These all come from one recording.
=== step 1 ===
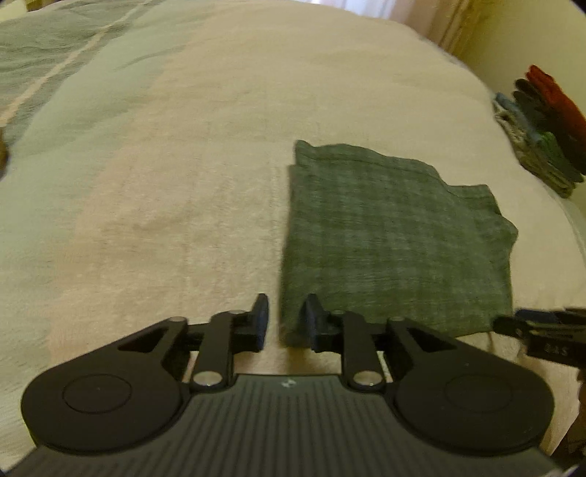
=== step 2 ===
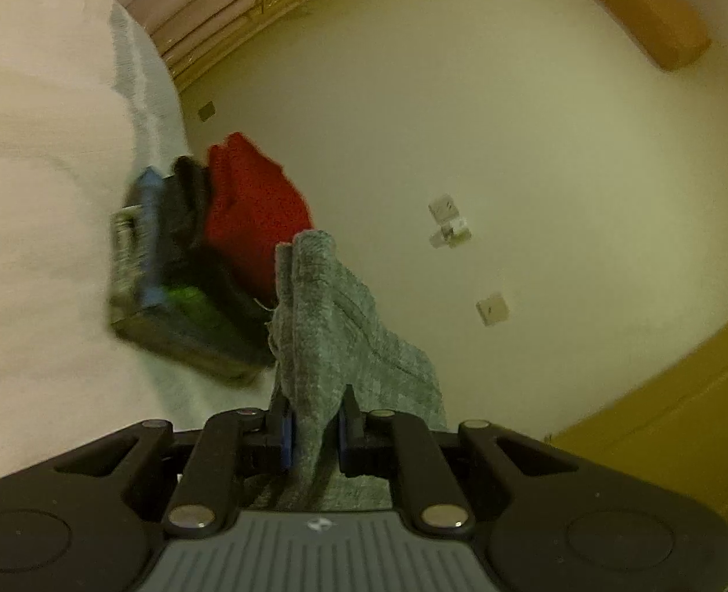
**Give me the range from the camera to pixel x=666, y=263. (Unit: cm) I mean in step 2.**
133.3 cm

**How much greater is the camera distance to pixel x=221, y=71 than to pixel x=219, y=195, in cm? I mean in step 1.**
12.8 cm

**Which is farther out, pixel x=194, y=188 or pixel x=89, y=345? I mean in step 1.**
pixel x=194, y=188

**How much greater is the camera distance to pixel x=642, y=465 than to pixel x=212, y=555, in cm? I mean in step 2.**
106.5 cm

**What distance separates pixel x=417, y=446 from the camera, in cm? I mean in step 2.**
8.9 cm

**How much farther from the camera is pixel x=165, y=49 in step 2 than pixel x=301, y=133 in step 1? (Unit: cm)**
127.3 cm

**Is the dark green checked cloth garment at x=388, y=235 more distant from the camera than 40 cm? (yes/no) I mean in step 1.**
no

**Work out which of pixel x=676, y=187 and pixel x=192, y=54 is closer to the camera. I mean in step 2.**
pixel x=676, y=187

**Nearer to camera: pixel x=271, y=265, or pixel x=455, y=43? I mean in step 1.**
pixel x=271, y=265

